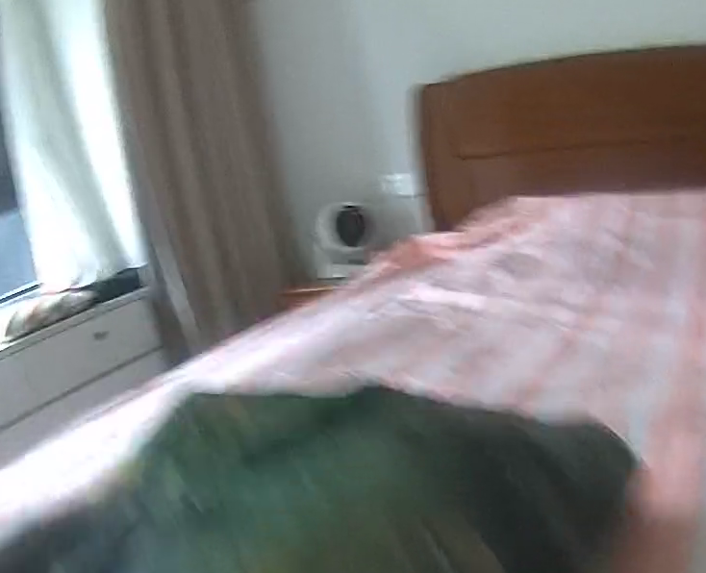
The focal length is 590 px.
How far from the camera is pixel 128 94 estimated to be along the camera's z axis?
6.849 ft

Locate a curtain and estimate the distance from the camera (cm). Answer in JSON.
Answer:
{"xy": [173, 112], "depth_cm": 218.4}

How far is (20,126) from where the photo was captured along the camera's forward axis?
2372mm

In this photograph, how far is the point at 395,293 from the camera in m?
1.333

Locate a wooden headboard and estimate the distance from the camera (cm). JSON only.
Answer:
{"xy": [683, 112], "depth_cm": 149.3}

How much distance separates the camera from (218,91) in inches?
92.49

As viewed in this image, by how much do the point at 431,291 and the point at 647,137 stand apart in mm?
888

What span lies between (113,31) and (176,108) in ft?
1.418

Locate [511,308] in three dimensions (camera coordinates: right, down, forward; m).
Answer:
(0.297, 0.035, 1.097)

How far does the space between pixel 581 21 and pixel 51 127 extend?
2.155 metres

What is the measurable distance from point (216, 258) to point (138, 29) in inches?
40.22

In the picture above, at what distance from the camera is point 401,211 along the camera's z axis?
7.508 ft

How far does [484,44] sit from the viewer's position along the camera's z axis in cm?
193.4

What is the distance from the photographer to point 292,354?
0.994m

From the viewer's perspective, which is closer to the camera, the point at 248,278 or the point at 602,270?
the point at 602,270

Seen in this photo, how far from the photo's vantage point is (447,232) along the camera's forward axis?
206.8 cm

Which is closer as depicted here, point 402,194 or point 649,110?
point 649,110

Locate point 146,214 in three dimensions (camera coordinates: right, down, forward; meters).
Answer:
(-0.770, -0.297, 2.144)

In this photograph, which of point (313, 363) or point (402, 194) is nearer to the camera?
point (313, 363)
